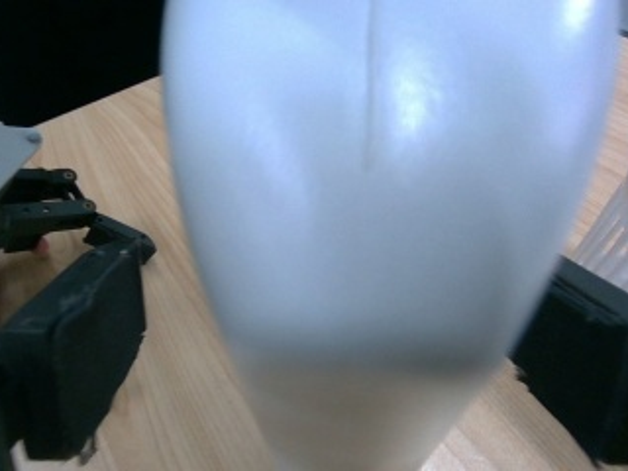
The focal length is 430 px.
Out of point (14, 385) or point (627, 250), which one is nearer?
point (14, 385)

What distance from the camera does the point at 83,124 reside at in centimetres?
37.0

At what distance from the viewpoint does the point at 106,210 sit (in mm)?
301

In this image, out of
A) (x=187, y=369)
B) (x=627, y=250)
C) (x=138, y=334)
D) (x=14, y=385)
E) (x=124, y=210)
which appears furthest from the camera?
(x=124, y=210)

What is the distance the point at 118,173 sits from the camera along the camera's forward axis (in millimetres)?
326

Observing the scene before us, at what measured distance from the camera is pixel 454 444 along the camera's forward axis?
19.9 centimetres

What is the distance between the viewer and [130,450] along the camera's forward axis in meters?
0.20

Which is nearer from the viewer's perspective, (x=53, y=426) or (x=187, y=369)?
(x=53, y=426)

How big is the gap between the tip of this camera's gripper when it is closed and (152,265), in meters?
0.19

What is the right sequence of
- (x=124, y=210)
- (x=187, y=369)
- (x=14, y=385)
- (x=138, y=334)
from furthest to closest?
1. (x=124, y=210)
2. (x=187, y=369)
3. (x=138, y=334)
4. (x=14, y=385)

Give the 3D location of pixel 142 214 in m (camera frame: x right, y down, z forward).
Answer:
(-0.123, -0.015, 0.297)

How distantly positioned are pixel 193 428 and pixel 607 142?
338 mm

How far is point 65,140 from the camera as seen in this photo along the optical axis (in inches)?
14.03

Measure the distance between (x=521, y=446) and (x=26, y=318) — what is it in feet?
0.69

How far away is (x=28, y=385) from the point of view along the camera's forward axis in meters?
0.06

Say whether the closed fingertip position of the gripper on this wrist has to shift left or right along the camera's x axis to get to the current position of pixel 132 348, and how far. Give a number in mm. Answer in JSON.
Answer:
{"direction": "left", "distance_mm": 37}

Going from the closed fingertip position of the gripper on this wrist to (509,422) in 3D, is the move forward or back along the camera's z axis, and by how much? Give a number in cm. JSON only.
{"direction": "forward", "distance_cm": 9.2}

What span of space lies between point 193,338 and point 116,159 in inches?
7.19

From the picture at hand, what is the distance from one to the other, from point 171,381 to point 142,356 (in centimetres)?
2.5

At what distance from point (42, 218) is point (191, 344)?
0.351 feet

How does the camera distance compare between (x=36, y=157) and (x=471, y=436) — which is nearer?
(x=471, y=436)

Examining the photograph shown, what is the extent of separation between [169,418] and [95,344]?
0.16 metres

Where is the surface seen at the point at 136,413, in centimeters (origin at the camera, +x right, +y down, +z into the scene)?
(-9.1, 9.1, 21.1)

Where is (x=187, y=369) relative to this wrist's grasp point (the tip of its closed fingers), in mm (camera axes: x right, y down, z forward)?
(-67, 66, 112)

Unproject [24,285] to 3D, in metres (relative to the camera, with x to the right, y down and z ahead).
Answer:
(-0.189, 0.033, 0.262)

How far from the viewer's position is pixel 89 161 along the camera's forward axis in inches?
13.27

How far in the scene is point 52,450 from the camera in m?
0.07
